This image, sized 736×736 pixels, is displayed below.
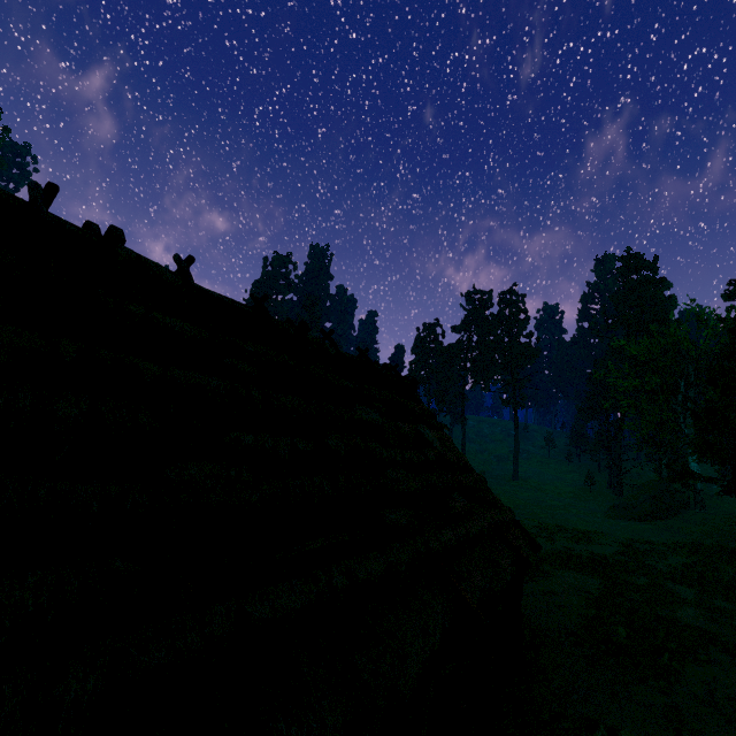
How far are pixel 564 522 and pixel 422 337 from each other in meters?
46.8

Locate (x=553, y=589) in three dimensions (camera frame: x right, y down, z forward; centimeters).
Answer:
(715, 853, 1417)

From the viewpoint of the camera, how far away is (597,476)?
72562mm

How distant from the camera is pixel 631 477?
71.6m

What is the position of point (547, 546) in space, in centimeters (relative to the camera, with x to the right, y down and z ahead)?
(1155, 1147, 2361)

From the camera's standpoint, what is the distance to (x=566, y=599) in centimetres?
1293

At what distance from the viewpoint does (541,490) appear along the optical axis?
197 feet

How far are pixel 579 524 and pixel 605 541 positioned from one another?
8114 mm

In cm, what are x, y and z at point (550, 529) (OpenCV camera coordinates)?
(1479, 1311, 2986)

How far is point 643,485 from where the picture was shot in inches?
1700

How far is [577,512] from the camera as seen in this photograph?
42.0 metres

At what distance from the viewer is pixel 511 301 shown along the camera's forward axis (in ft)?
234

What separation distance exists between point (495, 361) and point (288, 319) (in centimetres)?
6530

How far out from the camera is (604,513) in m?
43.0

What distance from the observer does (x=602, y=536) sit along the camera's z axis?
30.1 m

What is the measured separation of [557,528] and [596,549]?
671cm
